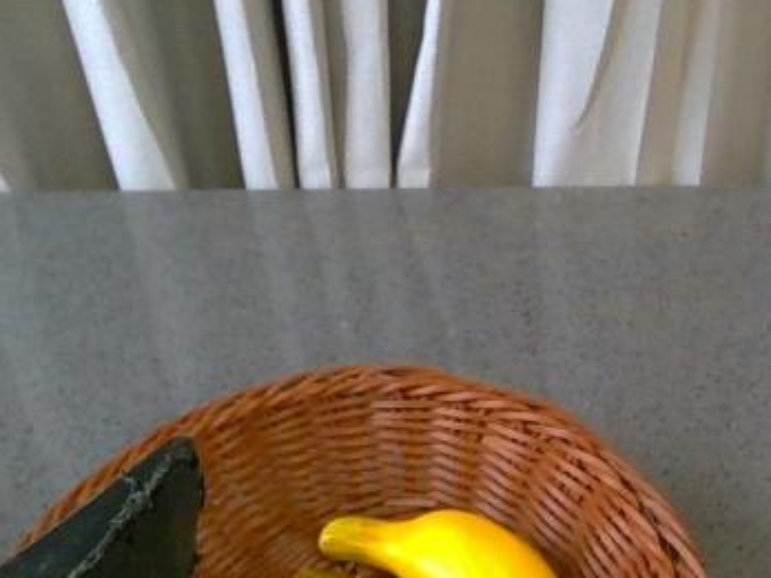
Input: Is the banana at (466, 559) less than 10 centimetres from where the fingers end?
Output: no
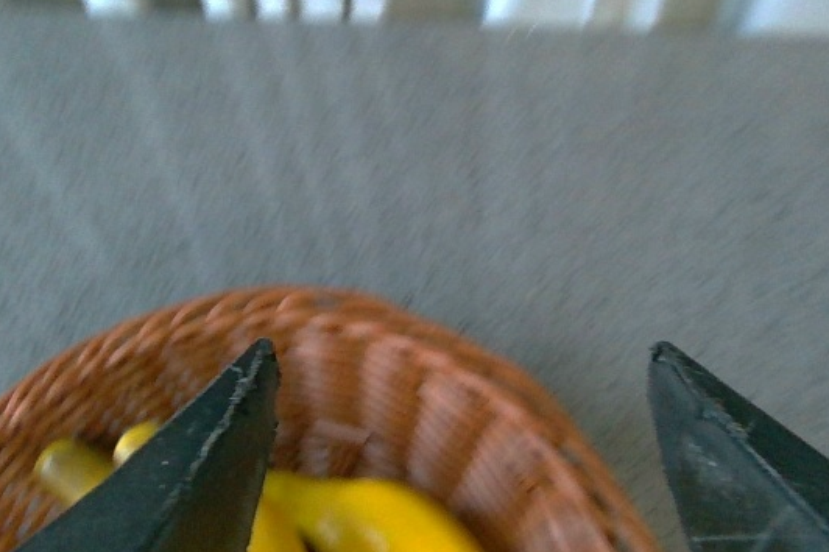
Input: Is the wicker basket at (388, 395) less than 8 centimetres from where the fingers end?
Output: no
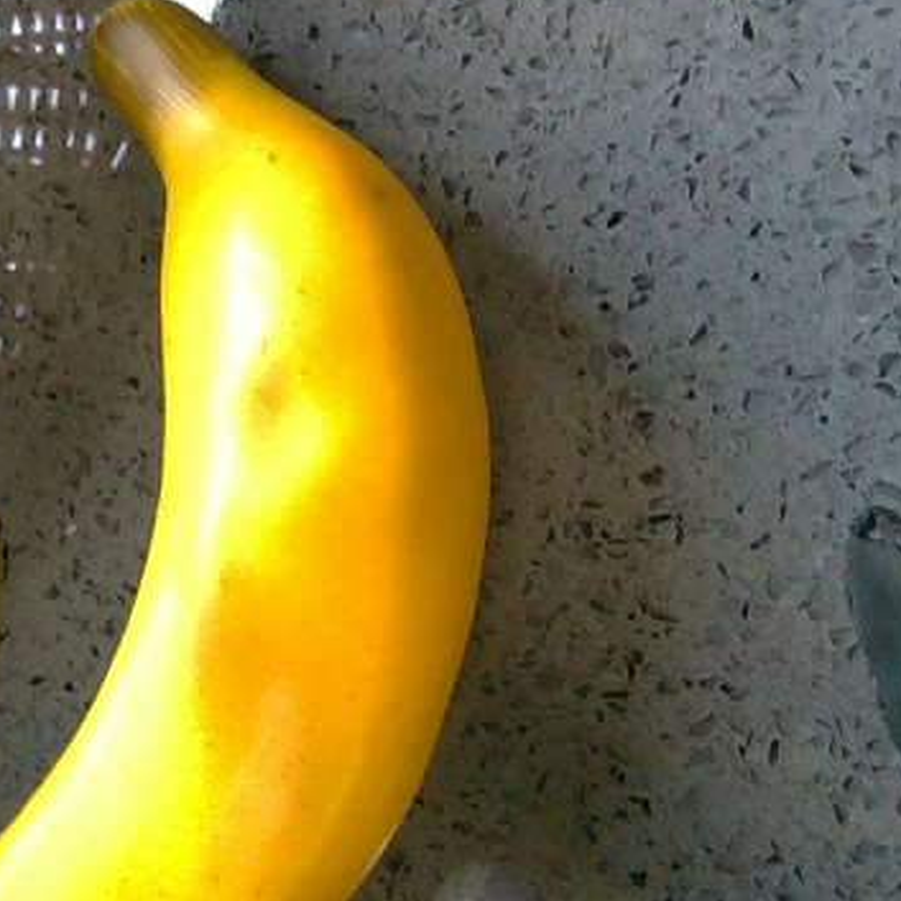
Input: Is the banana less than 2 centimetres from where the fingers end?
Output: no
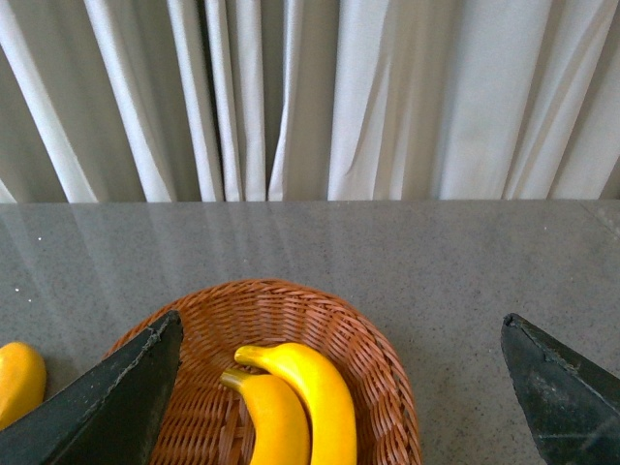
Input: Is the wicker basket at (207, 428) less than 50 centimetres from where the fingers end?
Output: yes
